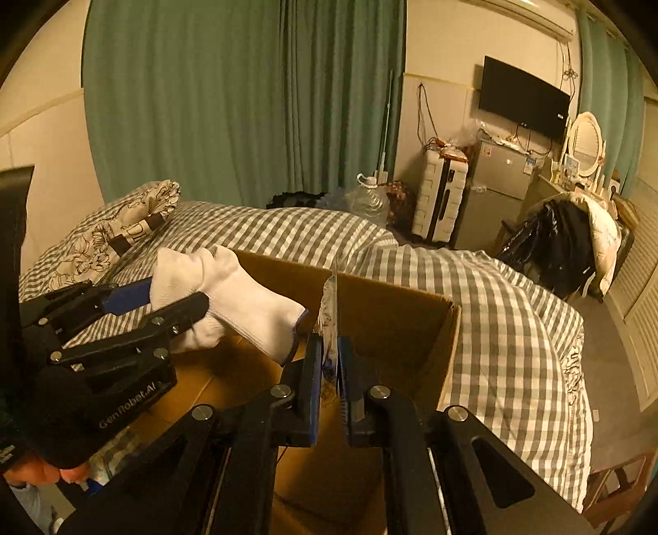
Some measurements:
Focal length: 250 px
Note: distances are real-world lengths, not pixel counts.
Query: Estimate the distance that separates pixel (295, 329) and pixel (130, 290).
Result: 0.121 m.
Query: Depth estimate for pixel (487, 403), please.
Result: 0.176 m.
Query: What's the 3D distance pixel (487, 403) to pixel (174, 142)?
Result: 1.372 m.
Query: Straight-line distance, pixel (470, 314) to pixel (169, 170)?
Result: 1.280 m.
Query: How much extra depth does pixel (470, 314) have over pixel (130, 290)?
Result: 0.086 m.
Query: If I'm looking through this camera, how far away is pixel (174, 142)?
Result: 0.917 m.
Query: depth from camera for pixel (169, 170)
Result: 0.955 m.
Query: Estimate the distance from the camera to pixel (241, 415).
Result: 0.069 m.
